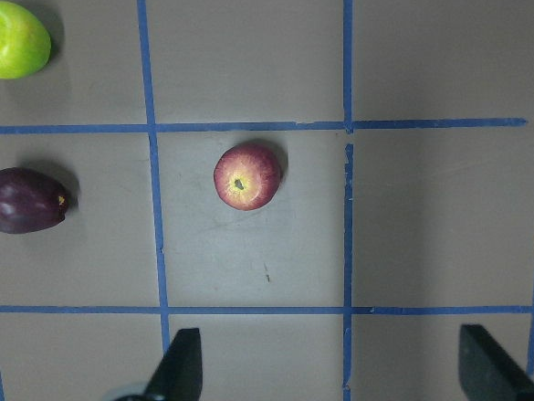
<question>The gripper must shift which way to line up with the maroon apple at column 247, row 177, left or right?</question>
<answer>left</answer>
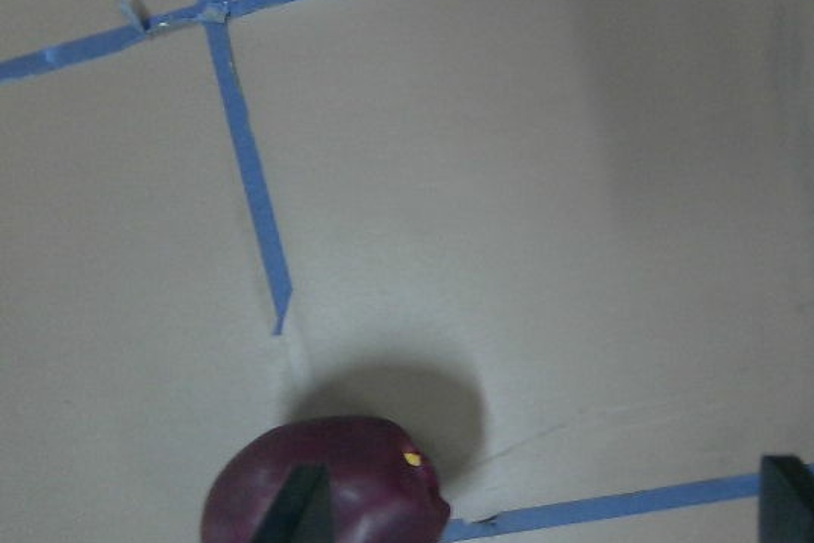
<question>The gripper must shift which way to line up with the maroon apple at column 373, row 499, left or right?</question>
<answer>left</answer>
